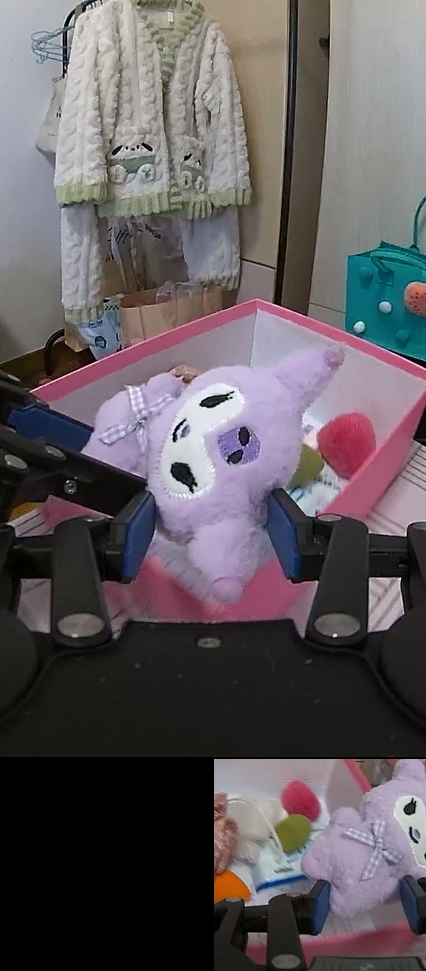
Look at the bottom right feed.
- Which object, the plush @ (x=385, y=844) or point (x=306, y=906), has more distance to the camera?
A. point (x=306, y=906)
B. the plush @ (x=385, y=844)
- B
- Work out how far point (x=416, y=887) is from the plush @ (x=385, y=844).
A. 34 millimeters
B. 19 millimeters
- A
- Could you estimate how far point (x=333, y=764) is from the camera?
A. 388 millimeters
B. 609 millimeters
- A
- depth of point (x=298, y=816) relative to point (x=293, y=964), how much more
A. 454 millimeters
B. 262 millimeters
- B
- At what distance from the camera does point (x=222, y=851) appear?
A. 143 millimeters
B. 237 millimeters
C. 87 millimeters
D. 52 millimeters
- B
